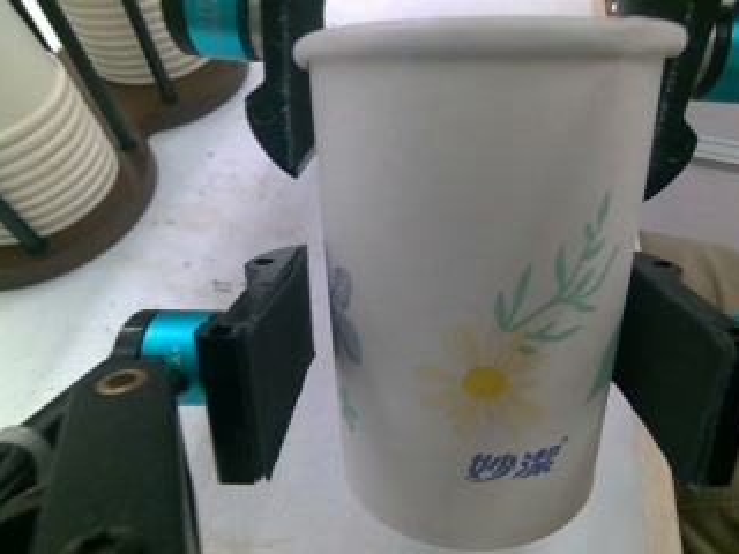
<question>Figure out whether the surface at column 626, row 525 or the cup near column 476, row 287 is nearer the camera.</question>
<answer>the cup near column 476, row 287</answer>
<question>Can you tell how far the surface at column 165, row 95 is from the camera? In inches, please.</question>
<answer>approx. 10.4 in</answer>
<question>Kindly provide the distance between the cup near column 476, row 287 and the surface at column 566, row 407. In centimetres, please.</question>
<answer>approx. 2.5 cm</answer>
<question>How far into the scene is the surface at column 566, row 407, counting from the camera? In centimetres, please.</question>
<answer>approx. 6.9 cm</answer>
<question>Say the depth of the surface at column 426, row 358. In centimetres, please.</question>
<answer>approx. 6.6 cm</answer>
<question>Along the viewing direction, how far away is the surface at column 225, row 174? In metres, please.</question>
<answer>approx. 0.250 m</answer>
